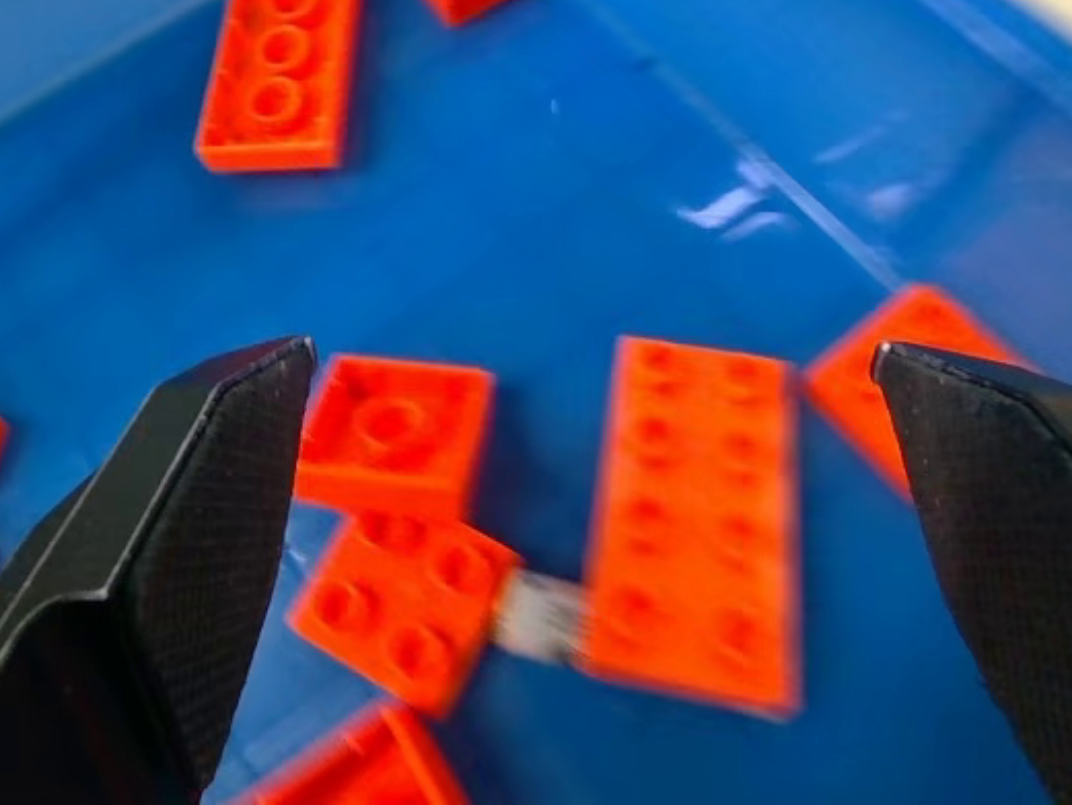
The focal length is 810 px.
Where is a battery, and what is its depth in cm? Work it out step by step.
Position in the image: (540, 616)
Edges: (533, 658), (549, 578)
Size in the image = √((549 − 533)² + (658 − 578)²) = 82 px
Physical size ≈ 1.4 cm
Distance = focal length × physical size ÷ size in the image = 810 × 1.4 ÷ 82 = 13.8 cm
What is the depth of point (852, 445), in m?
0.147
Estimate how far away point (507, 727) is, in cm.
13.5
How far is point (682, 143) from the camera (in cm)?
18.3
